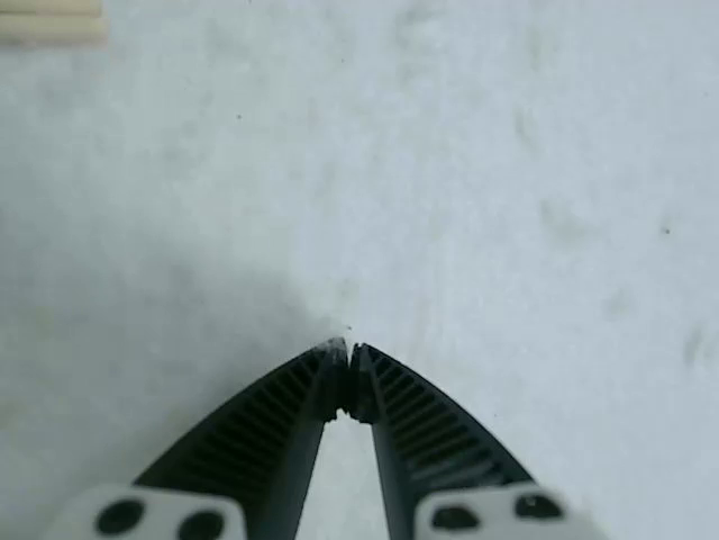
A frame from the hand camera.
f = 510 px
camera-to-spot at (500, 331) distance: 16 cm
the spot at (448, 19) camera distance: 15 cm
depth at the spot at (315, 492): 14 cm
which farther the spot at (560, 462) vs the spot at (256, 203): The spot at (560, 462)
